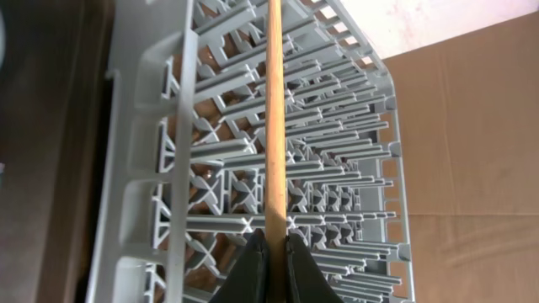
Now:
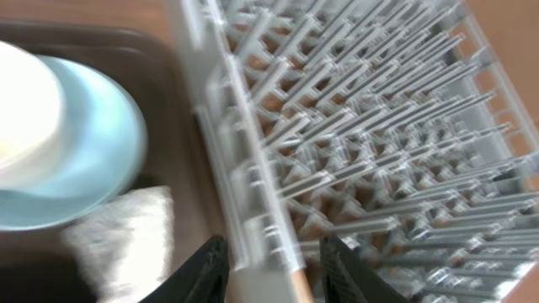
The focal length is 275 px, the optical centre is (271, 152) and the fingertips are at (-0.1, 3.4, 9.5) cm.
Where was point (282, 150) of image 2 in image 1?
[199, 166]
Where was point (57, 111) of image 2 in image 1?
out of view
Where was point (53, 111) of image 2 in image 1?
out of view
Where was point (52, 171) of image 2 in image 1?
out of view
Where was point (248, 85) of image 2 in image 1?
[195, 78]
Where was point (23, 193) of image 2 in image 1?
out of view
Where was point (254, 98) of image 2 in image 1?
[195, 97]
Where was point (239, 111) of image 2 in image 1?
[173, 103]
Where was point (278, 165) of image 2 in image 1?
[191, 184]
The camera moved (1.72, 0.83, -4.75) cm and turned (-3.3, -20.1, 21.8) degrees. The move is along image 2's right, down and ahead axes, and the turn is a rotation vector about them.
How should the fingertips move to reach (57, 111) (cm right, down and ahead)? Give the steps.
In image 1: out of view, so can't triangulate
Depth by eye ≈ 14.6 cm
Right of the camera ≈ -11.6 cm
Down from the camera ≈ -2.2 cm
Offset = (right, down, depth) - fingertips = (-11.6, -2.2, 14.6) - (-0.1, 3.4, 9.5) = (-11.5, -5.6, 5.1) cm
Between the fingers? no
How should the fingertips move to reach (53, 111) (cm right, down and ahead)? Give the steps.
In image 1: out of view, so can't triangulate
Depth by eye ≈ 14.3 cm
Right of the camera ≈ -11.5 cm
Down from the camera ≈ -2.1 cm
Offset = (right, down, depth) - fingertips = (-11.5, -2.1, 14.3) - (-0.1, 3.4, 9.5) = (-11.4, -5.5, 4.8) cm
Between the fingers? no
